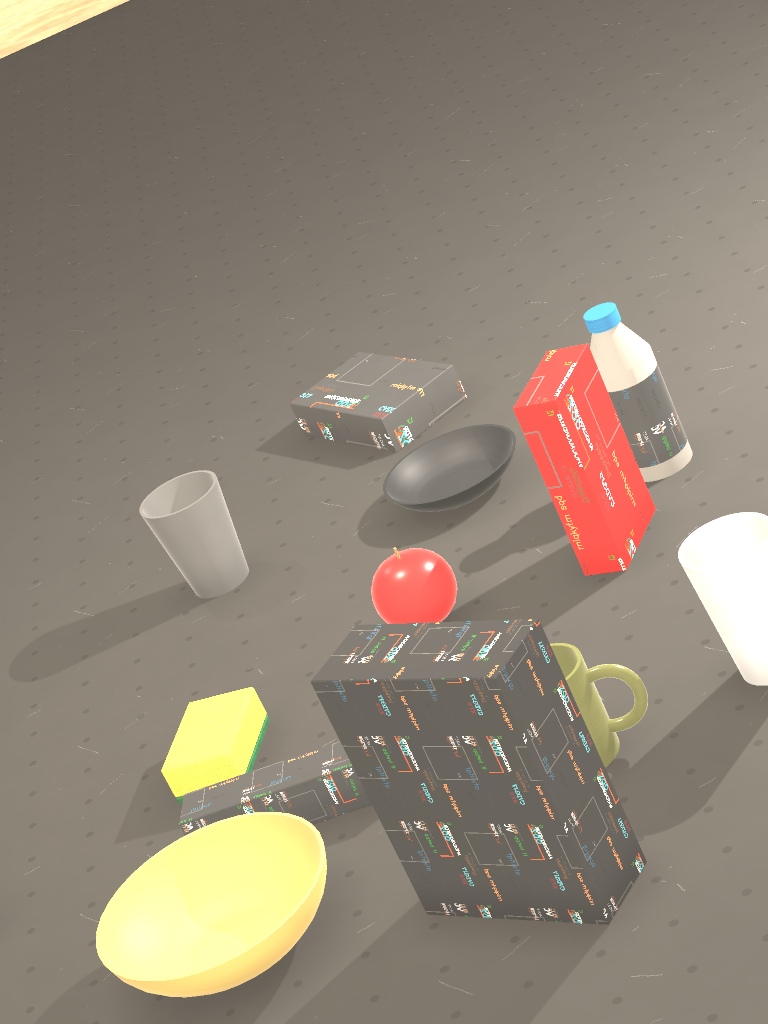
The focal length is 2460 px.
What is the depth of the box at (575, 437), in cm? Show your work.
Actual size ≈ 18.7 cm
Edges: (543, 358), (628, 565)
Apparent size = √((628 − 543)² + (565 − 358)²) = 224 px
Depth = focal length × actual size ÷ apparent size = 2460 × 18.7 ÷ 224 = 205.4 cm
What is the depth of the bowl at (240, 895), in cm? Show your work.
Actual size ≈ 17.8 cm
Edges: (104, 964), (325, 854)
Apparent size = √((325 − 104)² + (964 − 854)²) = 247 px
Depth = focal length × actual size ÷ apparent size = 2460 × 17.8 ÷ 247 = 177.3 cm
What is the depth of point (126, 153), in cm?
372.7
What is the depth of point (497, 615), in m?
2.08
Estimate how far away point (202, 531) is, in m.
2.28
